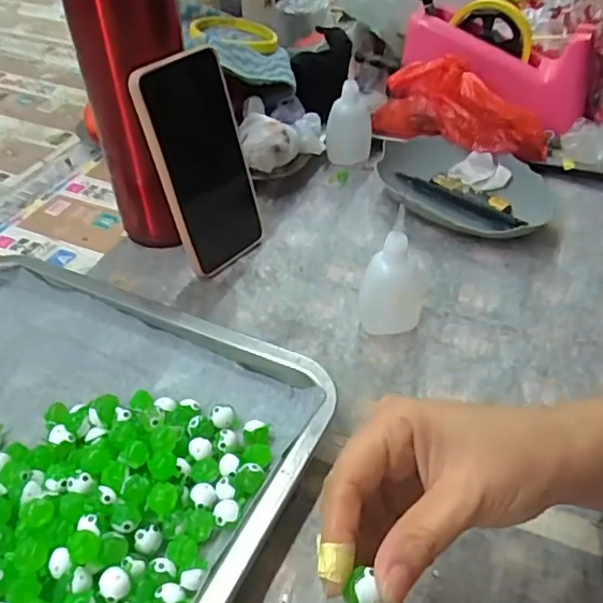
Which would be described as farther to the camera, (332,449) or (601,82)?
(601,82)

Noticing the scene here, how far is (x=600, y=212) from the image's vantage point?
52.8cm

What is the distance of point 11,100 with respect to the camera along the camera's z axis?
2.383 ft

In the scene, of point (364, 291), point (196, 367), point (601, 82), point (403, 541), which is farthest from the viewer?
point (601, 82)

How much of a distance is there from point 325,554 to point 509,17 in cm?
58.6

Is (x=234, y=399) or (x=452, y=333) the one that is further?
(x=452, y=333)

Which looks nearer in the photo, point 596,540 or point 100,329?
point 596,540

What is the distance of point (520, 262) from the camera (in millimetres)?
486

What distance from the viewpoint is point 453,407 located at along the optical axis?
255 millimetres

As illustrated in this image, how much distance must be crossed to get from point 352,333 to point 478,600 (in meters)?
0.192

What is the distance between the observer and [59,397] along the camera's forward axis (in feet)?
1.307

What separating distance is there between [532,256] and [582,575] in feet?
0.850

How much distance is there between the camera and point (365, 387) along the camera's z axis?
1.317 feet

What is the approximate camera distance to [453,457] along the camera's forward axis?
23.5cm

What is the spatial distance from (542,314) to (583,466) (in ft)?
0.691

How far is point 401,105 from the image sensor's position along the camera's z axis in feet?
1.999

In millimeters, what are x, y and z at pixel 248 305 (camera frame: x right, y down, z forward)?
(-41, 3, 464)

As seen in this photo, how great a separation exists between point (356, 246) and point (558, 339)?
0.583 ft

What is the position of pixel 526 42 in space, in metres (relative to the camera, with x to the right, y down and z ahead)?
(0.227, -0.261, 0.602)

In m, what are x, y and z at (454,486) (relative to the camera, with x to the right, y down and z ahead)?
(0.058, 0.071, 0.228)

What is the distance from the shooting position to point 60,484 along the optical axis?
32.6 cm

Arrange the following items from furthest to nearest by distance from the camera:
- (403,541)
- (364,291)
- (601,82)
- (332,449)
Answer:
(601,82)
(364,291)
(332,449)
(403,541)

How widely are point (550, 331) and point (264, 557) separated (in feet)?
0.845
